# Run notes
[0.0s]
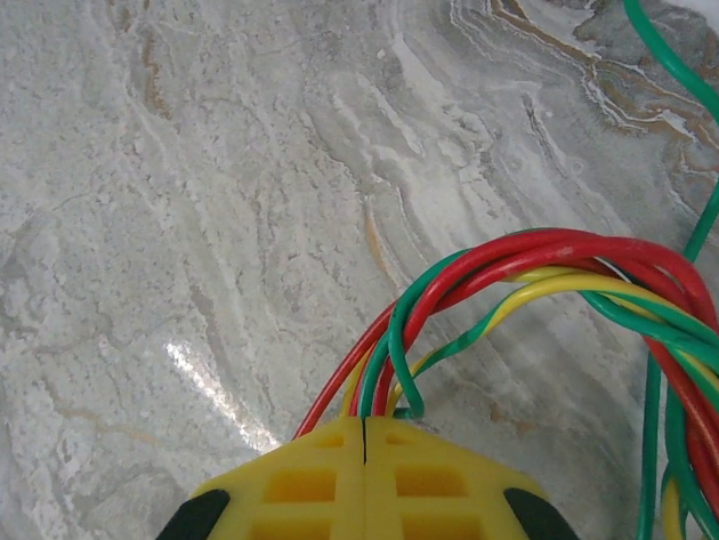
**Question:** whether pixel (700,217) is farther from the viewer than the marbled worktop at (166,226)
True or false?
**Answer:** False.

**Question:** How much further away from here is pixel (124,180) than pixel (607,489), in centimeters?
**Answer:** 3.9 centimeters.

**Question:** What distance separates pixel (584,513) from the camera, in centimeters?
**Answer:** 11.1 centimeters.

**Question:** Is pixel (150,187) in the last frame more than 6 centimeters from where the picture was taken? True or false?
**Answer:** True.

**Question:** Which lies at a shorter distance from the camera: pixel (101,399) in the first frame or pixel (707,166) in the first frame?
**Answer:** Pixel (707,166) in the first frame.

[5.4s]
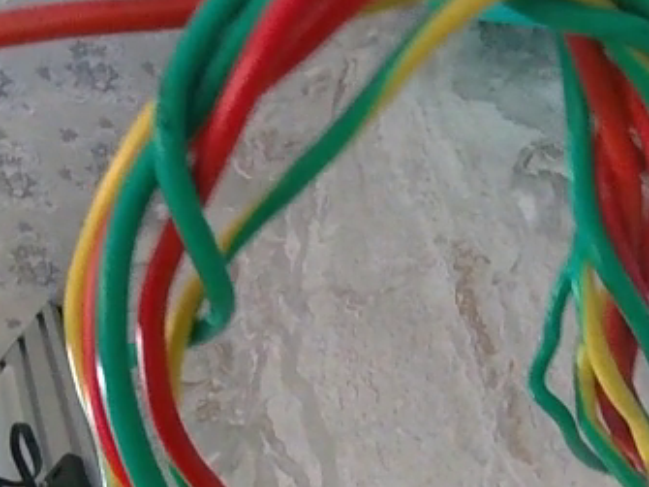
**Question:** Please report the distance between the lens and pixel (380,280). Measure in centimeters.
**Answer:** 40.7 centimeters.

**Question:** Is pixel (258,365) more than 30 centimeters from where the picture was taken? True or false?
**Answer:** True.

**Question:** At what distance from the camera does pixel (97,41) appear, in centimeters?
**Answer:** 62.2 centimeters.

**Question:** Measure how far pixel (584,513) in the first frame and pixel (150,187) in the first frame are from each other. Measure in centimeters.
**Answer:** 15.8 centimeters.

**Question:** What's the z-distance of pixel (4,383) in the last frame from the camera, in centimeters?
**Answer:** 65.8 centimeters.

